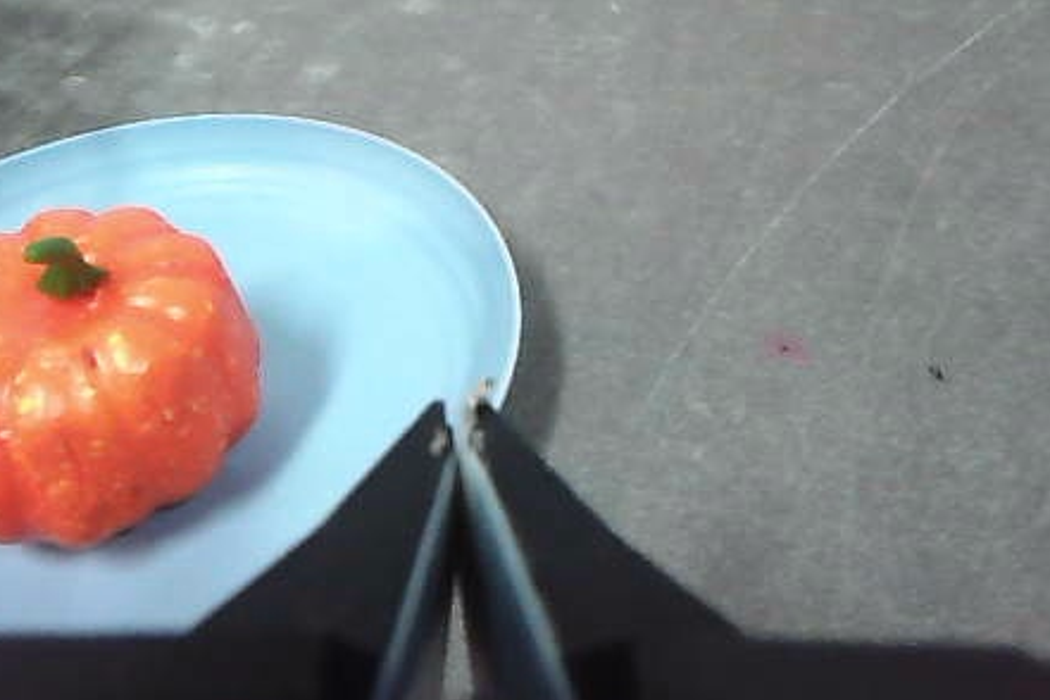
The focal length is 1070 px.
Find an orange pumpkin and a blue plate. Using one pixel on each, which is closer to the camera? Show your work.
Orange pumpkin: pixel (77, 396), depth ~ 21.8 cm
Blue plate: pixel (375, 272), depth ~ 31.3 cm
Compare the depths: 21.8 < 31.3
Answer: orange pumpkin
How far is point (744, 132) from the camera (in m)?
0.363
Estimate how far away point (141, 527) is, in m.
0.252
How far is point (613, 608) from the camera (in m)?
0.082
